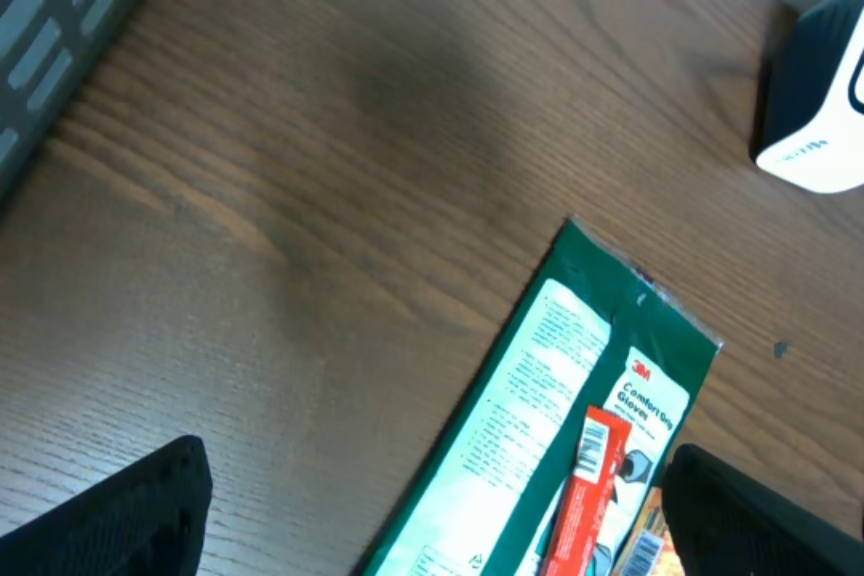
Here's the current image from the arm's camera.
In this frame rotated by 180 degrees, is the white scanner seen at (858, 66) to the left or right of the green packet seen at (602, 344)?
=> left
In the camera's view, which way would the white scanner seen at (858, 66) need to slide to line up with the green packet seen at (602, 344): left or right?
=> left
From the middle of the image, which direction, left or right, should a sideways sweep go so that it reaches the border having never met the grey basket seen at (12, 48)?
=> right
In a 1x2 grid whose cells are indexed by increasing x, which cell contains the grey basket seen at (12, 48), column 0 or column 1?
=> column 0
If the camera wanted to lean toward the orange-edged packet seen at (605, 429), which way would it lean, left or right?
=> right
